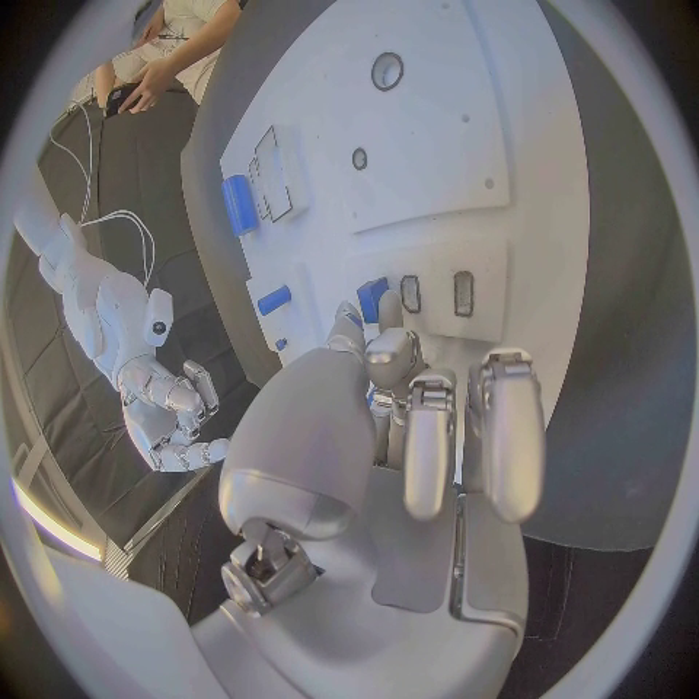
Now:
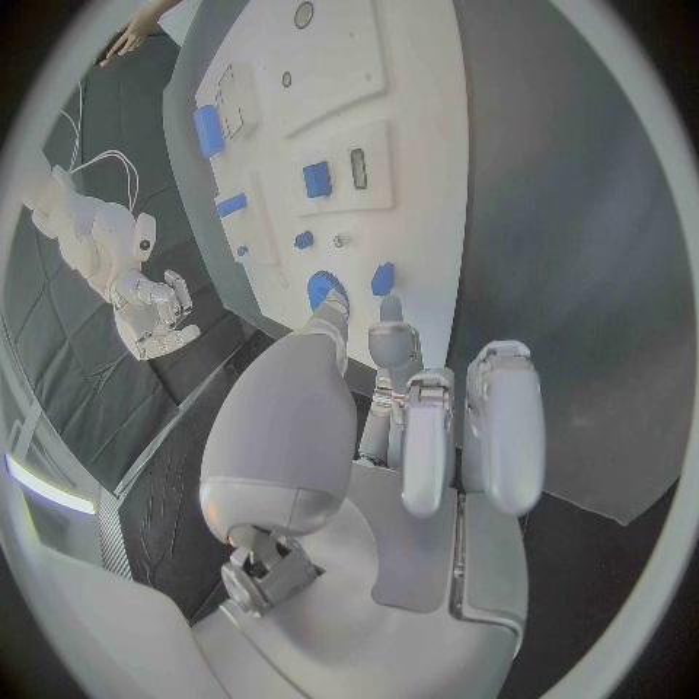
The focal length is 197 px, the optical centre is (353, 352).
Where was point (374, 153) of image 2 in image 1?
[489, 282]
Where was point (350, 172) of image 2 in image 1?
[450, 295]
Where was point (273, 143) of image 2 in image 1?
[330, 235]
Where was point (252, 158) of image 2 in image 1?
[299, 247]
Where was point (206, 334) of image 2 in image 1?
[226, 401]
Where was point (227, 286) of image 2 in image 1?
[255, 366]
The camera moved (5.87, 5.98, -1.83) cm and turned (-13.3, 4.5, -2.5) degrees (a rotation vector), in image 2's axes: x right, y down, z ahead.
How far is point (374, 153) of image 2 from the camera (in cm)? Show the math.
Match in image 1: (489, 282)
Lens distortion: too large to triangulate
Depth: about 11.3 cm
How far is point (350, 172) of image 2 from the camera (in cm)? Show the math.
Match in image 1: (450, 295)
Lens distortion: too large to triangulate
Depth: about 13.1 cm
